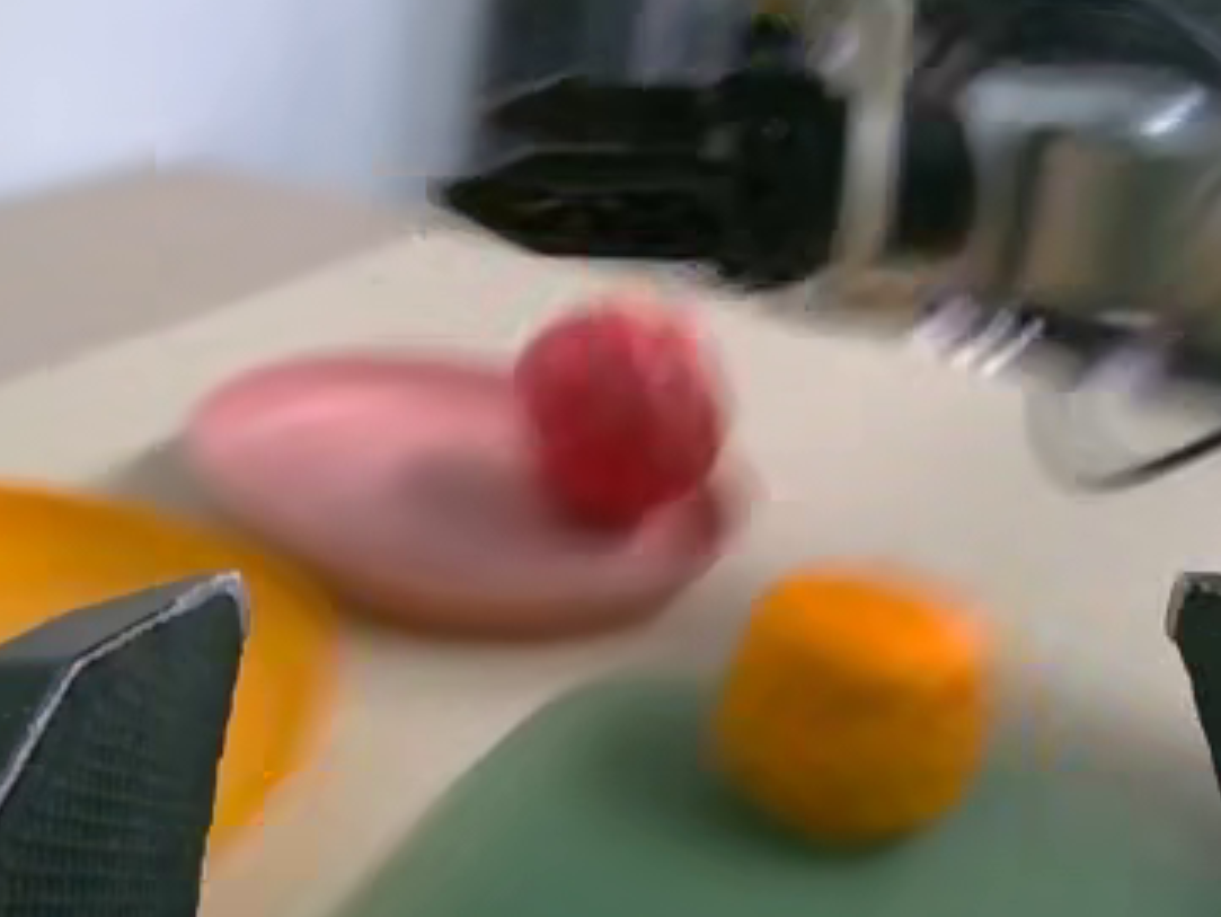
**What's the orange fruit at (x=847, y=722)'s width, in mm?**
65 millimeters

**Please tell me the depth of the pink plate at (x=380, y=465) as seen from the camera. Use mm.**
488 millimeters

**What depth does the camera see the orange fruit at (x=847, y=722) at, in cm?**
31.3 centimeters

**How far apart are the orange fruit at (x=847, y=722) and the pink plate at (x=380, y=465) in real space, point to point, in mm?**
231 millimeters

